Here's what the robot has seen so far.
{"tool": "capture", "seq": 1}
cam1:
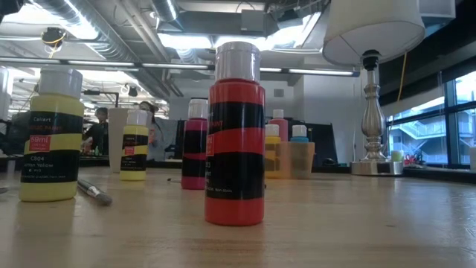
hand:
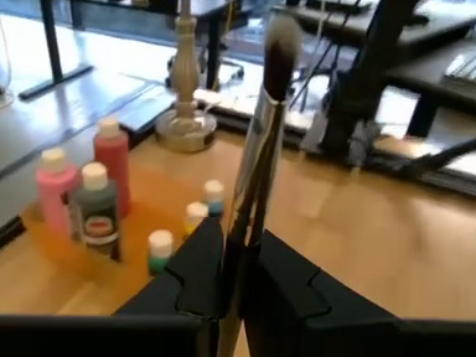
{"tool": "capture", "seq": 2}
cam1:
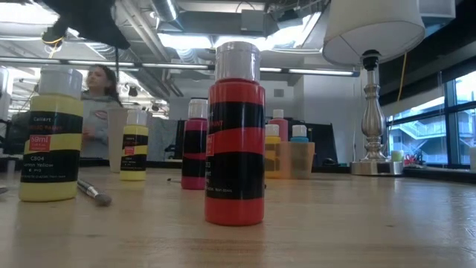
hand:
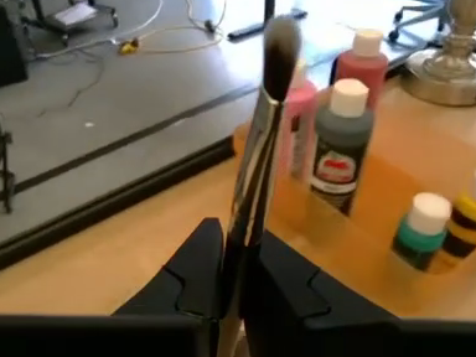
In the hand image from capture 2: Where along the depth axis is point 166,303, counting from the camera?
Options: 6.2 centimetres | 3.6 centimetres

6.2 centimetres

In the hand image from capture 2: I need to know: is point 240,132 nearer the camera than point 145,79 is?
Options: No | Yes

Yes

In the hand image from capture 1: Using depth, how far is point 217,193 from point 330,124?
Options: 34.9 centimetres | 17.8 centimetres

34.9 centimetres

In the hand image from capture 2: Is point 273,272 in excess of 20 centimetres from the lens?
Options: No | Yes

No

